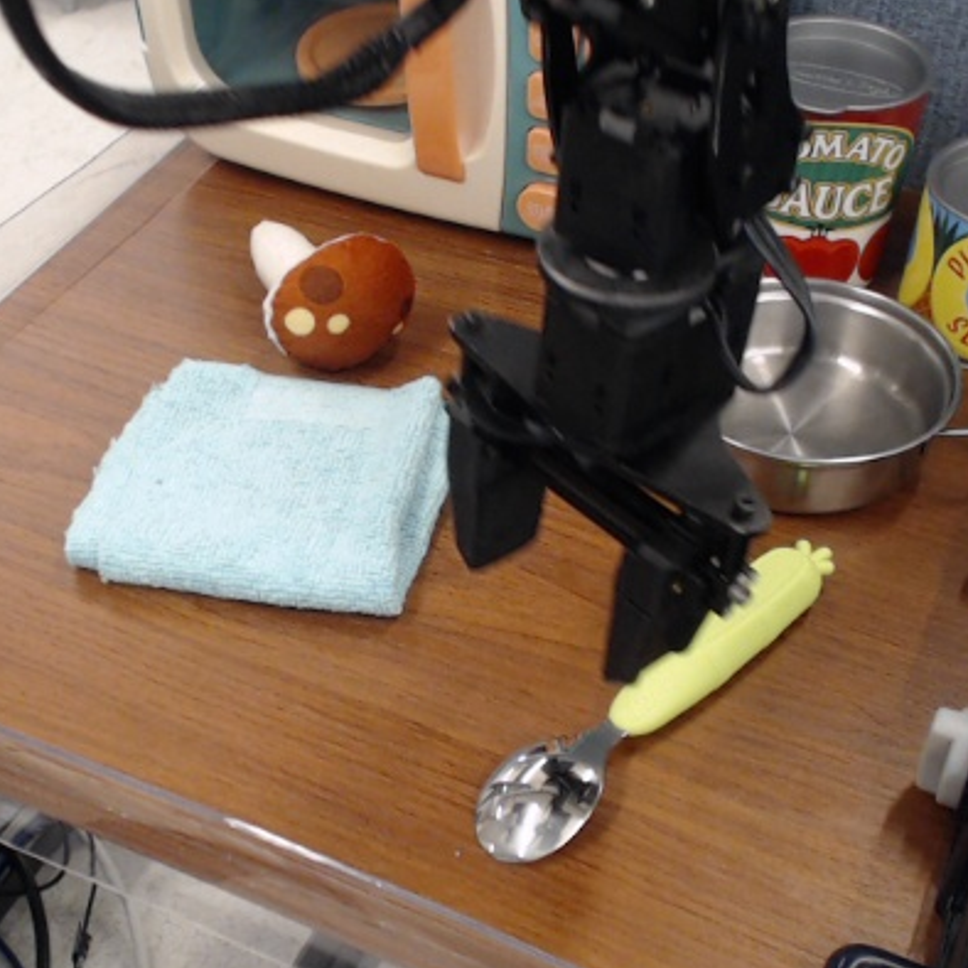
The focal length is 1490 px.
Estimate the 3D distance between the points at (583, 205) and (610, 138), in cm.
1.7
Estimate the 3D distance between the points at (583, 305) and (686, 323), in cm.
2.5
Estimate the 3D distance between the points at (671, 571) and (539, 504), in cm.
8.0
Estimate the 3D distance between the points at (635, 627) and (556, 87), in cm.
12.7
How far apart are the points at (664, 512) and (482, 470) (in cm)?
5.3
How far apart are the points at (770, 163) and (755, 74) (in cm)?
2.9
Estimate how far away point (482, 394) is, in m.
0.386
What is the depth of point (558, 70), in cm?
31.2
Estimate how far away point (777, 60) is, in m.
0.296
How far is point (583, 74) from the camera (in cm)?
32.0
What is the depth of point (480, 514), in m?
0.400
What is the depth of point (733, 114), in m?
0.292
